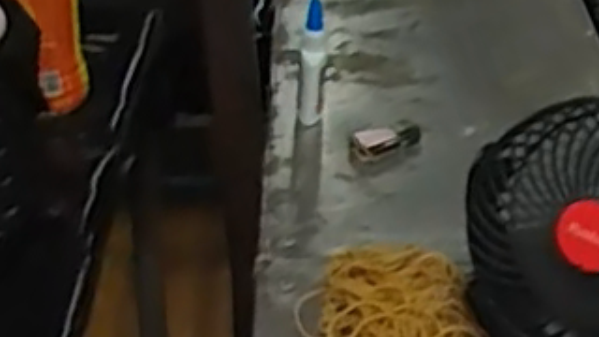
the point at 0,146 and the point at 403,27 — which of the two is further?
the point at 403,27

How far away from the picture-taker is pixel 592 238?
56.3 centimetres

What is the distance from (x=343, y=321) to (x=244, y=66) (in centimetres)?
86.6

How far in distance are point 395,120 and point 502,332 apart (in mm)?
290

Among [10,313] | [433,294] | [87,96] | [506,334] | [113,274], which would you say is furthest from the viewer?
[113,274]

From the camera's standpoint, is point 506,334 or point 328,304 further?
point 328,304

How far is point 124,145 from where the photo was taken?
0.870 m

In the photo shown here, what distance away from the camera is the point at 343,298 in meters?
0.683

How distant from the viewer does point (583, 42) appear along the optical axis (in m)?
0.957

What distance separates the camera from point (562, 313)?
0.605 meters

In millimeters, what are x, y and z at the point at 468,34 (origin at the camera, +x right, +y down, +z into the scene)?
(156, -123, 978)

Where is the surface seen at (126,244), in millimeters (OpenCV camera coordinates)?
(-267, 117, 1667)

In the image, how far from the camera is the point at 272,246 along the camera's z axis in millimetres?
747

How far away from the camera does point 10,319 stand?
751mm

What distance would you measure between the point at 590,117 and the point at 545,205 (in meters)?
0.065

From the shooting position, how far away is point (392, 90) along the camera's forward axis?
2.949 ft

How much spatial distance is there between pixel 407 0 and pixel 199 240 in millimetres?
779

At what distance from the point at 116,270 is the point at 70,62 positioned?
877mm

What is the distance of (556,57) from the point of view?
95.4cm

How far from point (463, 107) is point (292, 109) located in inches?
6.73

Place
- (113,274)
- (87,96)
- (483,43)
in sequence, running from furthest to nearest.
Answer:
(113,274)
(483,43)
(87,96)

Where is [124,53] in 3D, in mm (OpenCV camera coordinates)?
(-148, -98, 909)
